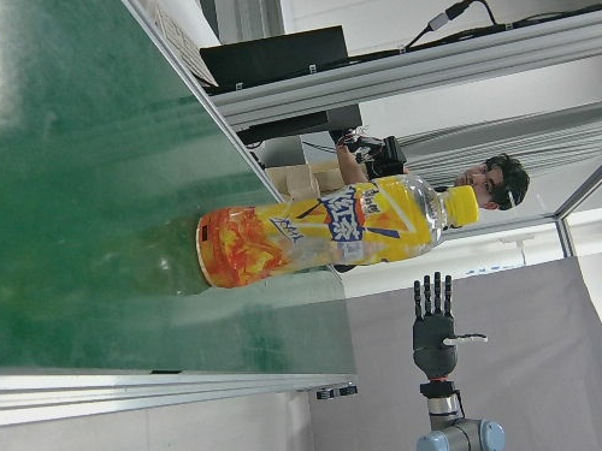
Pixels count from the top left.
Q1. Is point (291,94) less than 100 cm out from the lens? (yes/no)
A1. yes

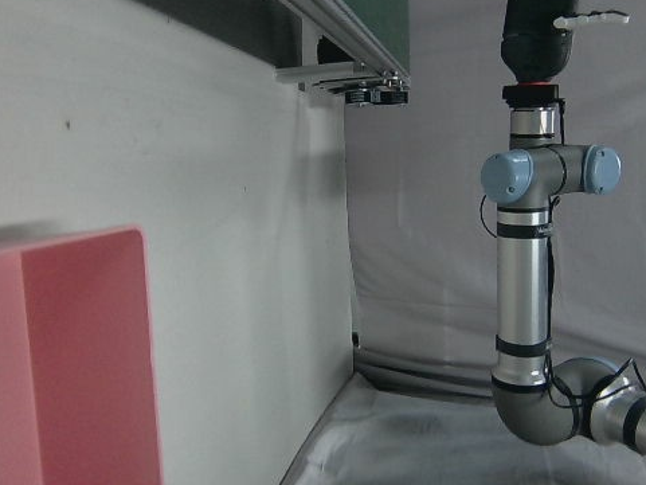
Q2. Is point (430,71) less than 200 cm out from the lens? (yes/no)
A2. yes

